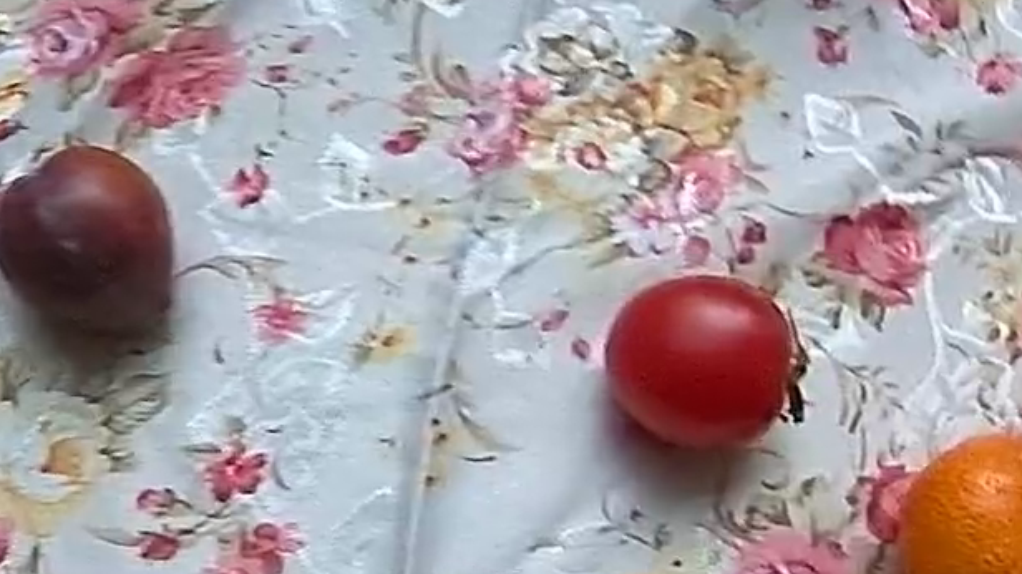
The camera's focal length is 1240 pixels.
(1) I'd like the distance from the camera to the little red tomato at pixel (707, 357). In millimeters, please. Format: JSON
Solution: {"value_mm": 220}
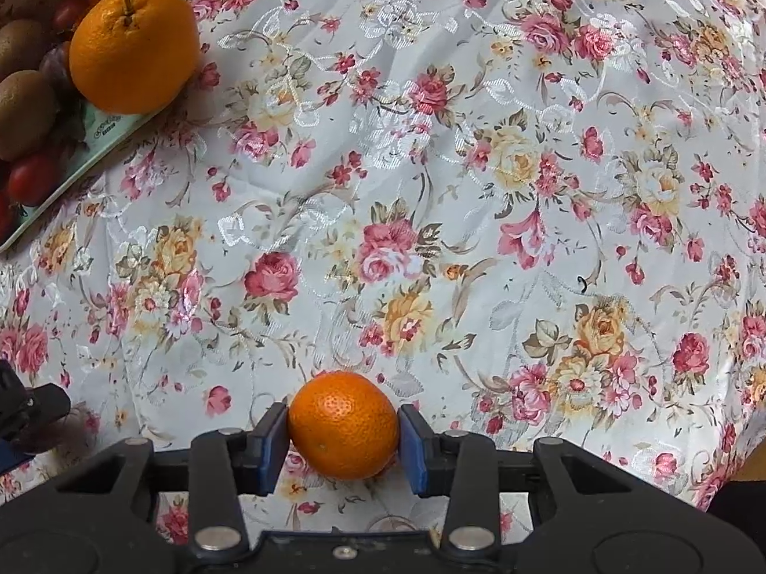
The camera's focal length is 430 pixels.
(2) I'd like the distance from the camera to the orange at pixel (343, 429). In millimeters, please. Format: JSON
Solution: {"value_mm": 127}
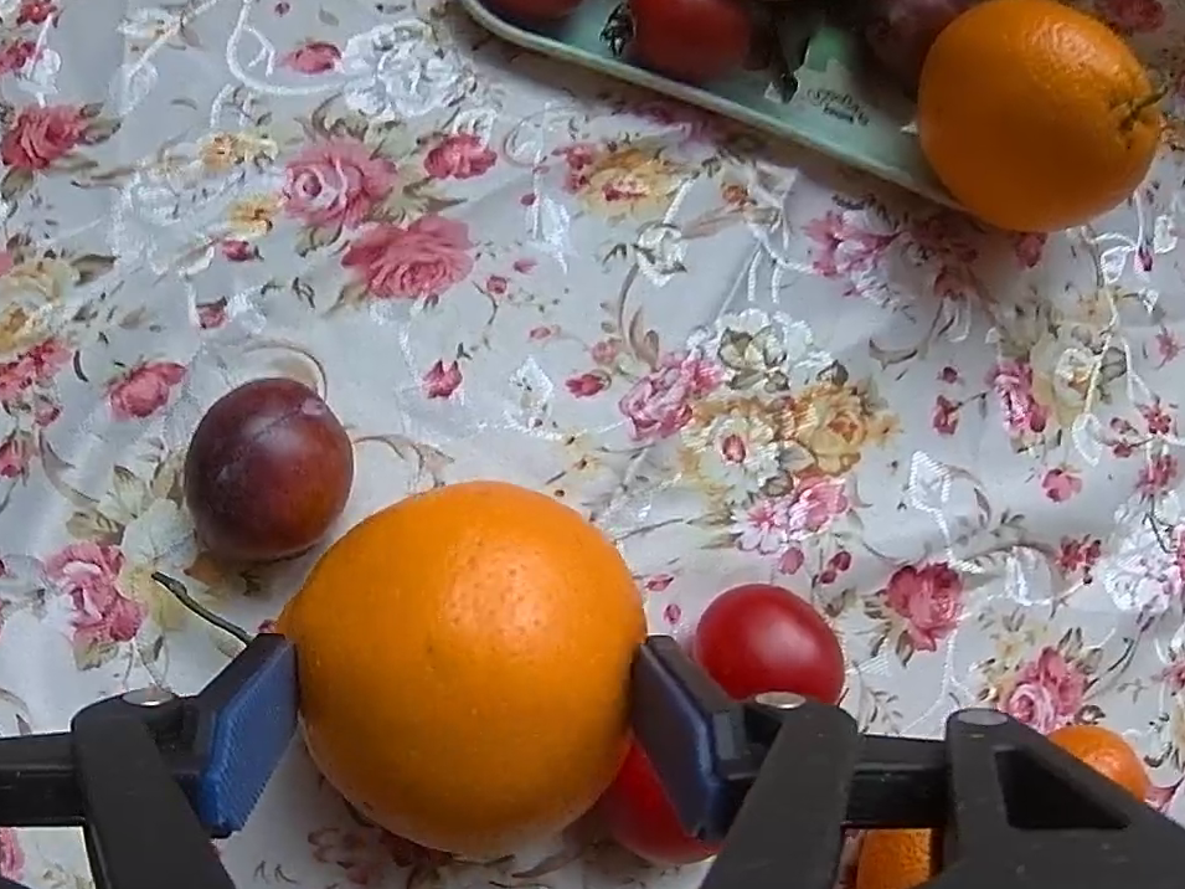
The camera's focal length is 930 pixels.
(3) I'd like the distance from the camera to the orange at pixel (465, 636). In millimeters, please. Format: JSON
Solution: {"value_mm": 138}
